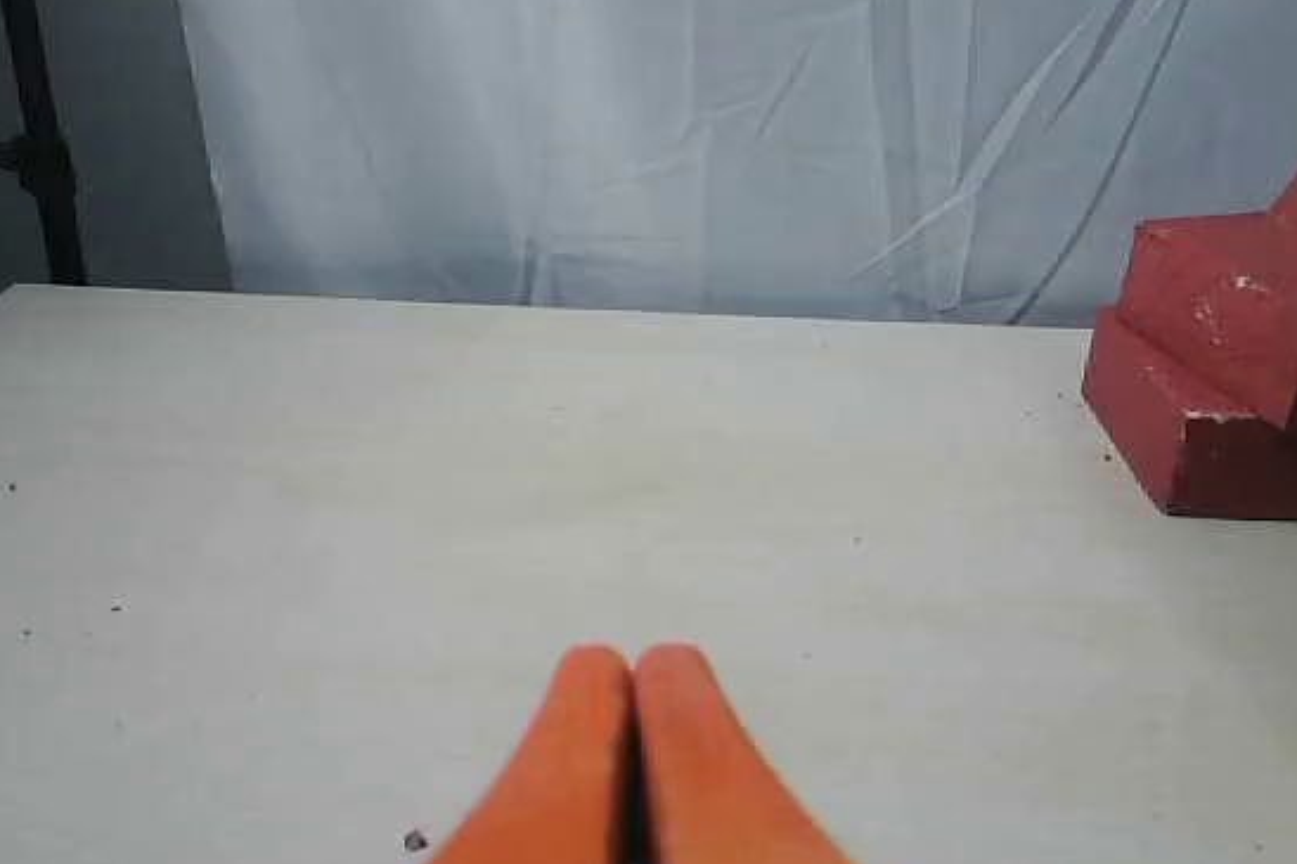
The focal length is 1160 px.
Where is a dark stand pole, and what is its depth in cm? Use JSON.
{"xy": [36, 155], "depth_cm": 74.4}
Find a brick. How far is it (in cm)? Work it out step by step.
Position in the image: (1203, 455)
Endpoints: (1164, 510), (1229, 397)
Size in pixels = √((1229 - 1164)² + (510 - 397)²) = 130 px
Actual size ≈ 5.4 cm
Depth = focal length × actual size / size in pixels = 1160 × 5.4 / 130 = 48.2 cm
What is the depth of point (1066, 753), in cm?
37.6
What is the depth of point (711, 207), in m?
0.72
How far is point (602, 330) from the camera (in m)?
0.67
